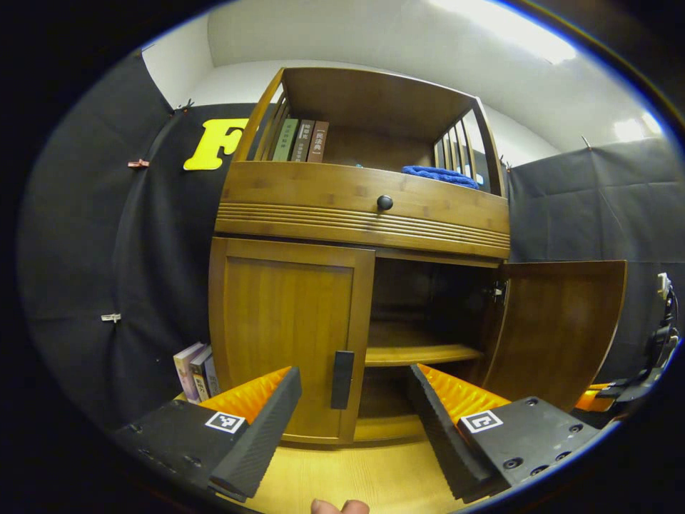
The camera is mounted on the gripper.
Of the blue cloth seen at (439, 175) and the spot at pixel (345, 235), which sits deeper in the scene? the blue cloth seen at (439, 175)
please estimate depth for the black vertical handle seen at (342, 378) about 331mm
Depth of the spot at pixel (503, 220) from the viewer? about 390mm
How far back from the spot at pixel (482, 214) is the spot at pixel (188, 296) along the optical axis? about 374mm
